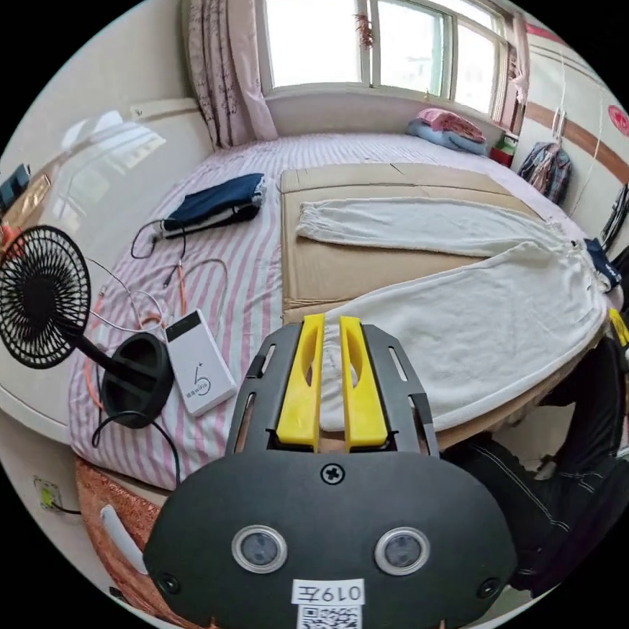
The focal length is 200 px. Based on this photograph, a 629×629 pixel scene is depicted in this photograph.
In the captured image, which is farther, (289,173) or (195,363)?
(289,173)

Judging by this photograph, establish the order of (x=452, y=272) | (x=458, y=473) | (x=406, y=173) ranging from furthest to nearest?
(x=406, y=173), (x=452, y=272), (x=458, y=473)

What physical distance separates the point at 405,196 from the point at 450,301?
0.475 m

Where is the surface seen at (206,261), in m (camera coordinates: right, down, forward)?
(-0.284, -0.139, 0.485)

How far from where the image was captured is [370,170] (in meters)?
0.742

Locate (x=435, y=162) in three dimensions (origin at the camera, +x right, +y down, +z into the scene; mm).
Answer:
(731, -950, 907)

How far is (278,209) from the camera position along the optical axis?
2.003 feet

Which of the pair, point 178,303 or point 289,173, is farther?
point 289,173

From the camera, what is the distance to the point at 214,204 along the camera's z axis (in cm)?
53.7

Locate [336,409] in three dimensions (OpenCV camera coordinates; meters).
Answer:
(0.027, 0.120, 0.240)

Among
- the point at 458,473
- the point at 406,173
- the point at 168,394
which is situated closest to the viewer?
the point at 458,473

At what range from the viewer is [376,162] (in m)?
0.879

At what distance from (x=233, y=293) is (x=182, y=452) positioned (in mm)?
322

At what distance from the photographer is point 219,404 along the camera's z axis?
0.288 metres

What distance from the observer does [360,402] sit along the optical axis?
72mm

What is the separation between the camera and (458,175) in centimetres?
74.6

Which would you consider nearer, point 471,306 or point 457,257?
point 471,306

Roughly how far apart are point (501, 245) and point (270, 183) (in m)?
0.884

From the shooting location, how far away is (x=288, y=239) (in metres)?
0.487

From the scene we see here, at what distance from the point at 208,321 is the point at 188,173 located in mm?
1264

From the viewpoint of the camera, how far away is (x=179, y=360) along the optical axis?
1.025 feet

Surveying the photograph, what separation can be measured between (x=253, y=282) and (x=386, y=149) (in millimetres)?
1364

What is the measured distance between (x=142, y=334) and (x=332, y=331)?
15.00 inches
